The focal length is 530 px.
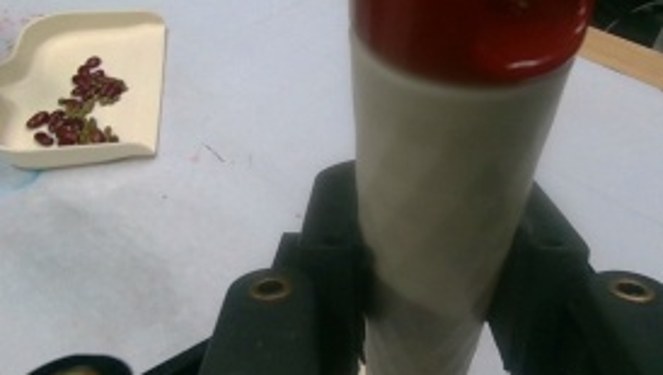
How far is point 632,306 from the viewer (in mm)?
64

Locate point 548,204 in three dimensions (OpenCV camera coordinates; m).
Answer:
(0.037, 0.003, 0.086)

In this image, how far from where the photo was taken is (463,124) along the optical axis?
0.185 feet

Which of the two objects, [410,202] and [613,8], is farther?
[613,8]

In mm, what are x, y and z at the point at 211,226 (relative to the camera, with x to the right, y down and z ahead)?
(-70, 23, 318)

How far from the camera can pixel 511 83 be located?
0.053m

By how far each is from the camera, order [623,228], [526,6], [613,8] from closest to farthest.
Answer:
[526,6], [623,228], [613,8]

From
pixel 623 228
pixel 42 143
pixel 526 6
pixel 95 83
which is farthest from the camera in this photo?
pixel 95 83

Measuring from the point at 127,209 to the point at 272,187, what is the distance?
3.43 inches

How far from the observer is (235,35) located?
18.39 inches

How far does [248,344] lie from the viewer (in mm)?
62

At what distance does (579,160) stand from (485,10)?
0.341 metres

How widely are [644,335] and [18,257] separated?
1.058 feet

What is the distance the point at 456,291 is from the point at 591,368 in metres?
0.021

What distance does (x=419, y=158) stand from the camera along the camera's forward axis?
0.202ft

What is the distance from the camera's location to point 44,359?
26.2cm

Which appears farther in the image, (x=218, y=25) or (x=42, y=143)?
(x=218, y=25)

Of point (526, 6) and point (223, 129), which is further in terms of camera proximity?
point (223, 129)

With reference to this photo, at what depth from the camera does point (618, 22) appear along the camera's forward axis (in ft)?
5.319

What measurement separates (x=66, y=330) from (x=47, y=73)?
0.778 feet

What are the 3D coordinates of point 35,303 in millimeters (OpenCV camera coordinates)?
(-152, 60, 283)

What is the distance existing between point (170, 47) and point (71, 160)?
14.9 centimetres

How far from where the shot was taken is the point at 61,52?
1.467 feet
